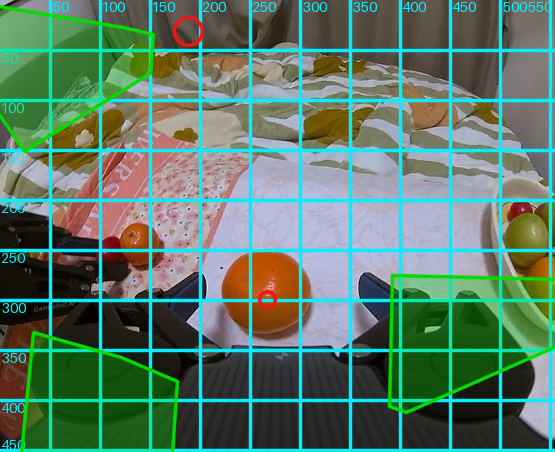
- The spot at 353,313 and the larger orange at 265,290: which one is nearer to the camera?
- The larger orange at 265,290
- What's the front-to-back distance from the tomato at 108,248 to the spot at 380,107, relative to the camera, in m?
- About 0.441 m
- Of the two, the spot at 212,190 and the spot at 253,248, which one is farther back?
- The spot at 212,190
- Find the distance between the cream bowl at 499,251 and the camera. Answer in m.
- About 0.163 m
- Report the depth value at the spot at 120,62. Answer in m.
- About 0.759 m
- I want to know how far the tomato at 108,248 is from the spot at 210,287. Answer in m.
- About 0.101 m
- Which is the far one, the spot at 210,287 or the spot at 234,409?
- The spot at 210,287
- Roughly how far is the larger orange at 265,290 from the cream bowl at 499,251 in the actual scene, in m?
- About 0.199 m
